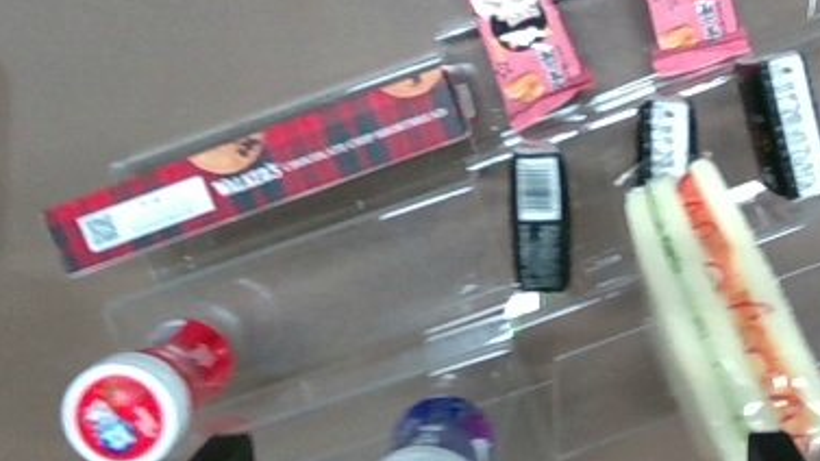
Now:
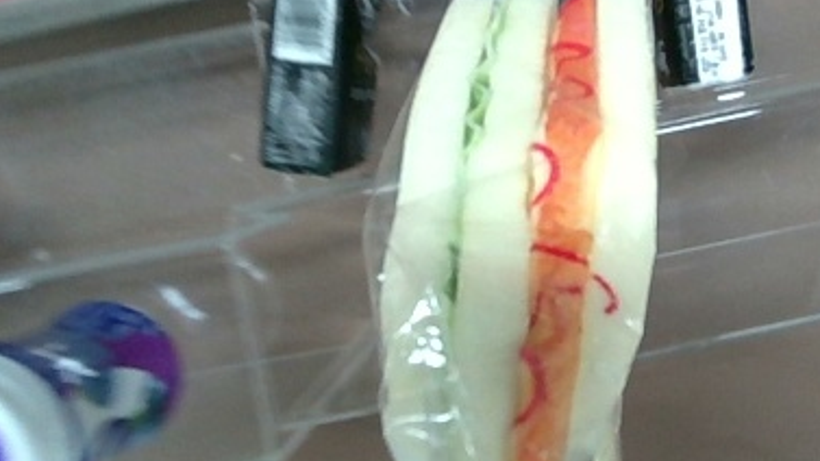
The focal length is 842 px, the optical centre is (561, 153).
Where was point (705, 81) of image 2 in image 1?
[804, 196]
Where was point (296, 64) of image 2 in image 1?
[536, 222]
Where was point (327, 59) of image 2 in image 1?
[556, 216]
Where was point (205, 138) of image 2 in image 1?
[408, 250]
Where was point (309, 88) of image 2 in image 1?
[547, 236]
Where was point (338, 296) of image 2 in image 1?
[523, 351]
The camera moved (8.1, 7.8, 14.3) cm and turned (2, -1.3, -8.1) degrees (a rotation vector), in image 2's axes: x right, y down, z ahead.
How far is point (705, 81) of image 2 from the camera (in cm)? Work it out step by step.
In image 1: (804, 196)
Lens distortion: small
With the camera's turn undone = (804, 196) rotated by (-2, 1.3, 8.1) degrees = (815, 261)
Shift in y = 261 - 81 = 180 px
Pixels from centre = 261 - 153 = 108 px
Depth = (focal length * move down - pixels from centre * move ahead) / shift = (842 * 7.8 - 108 * 14.3) / 180 = (6567.6 - 1544.4) / 180 = 5023.2 / 180 = 27.9 cm
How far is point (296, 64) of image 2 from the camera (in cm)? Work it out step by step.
In image 1: (536, 222)
Lens distortion: small
With the camera's turn undone = (536, 222) rotated by (-2, 1.3, 8.1) degrees = (543, 249)
Shift in x = 543 - 296 = 247 px
Pixels from centre = 543 - 561 = -18 px
Depth = (focal length * move right - pixels from centre * move ahead) / shift = (842 * 8.1 - (-18) * 14.3) / 247 = (6820.2 - (-257.4)) / 247 = 7077.6 / 247 = 28.7 cm
